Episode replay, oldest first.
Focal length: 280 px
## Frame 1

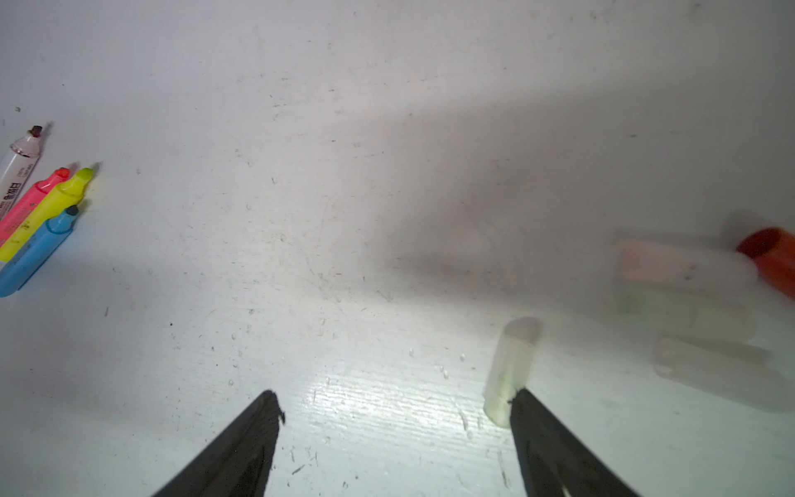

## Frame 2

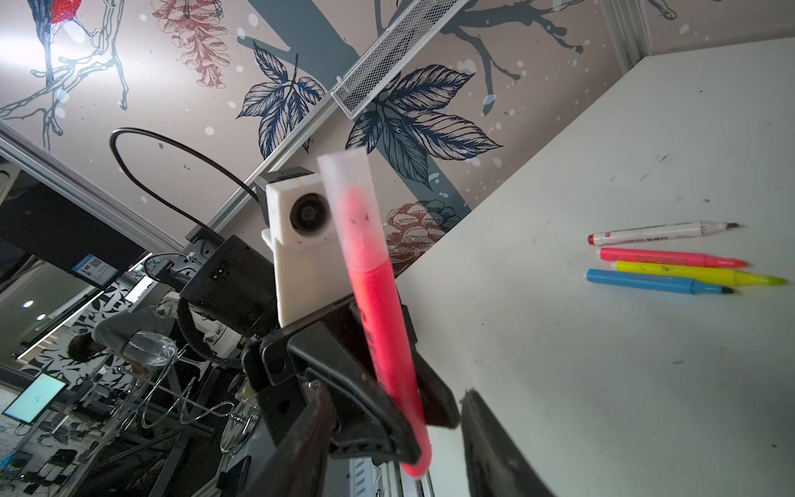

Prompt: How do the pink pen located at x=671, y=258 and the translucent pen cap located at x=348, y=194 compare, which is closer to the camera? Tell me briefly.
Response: The translucent pen cap, it seems.

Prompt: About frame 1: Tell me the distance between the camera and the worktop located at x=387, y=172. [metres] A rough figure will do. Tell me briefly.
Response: 0.15 metres.

